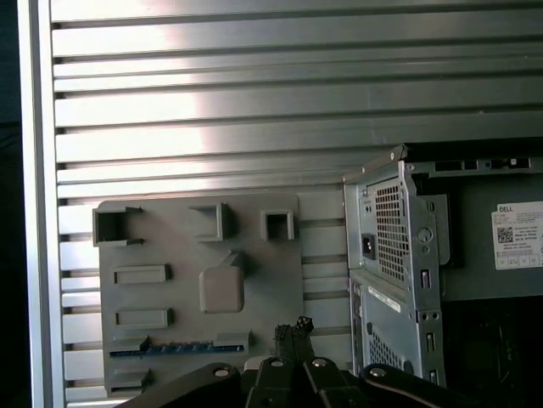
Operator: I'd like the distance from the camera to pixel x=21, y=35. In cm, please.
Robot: Estimated at 37.7 centimetres.
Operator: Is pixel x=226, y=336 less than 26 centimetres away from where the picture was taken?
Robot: no
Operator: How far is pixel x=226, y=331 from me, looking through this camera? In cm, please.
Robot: Roughly 36.2 centimetres from the viewpoint.
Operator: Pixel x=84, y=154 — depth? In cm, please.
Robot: The depth is 37.4 centimetres.
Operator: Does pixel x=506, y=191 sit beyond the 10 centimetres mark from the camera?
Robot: yes
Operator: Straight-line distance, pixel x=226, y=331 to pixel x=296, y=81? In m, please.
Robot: Best guess: 0.286 metres.
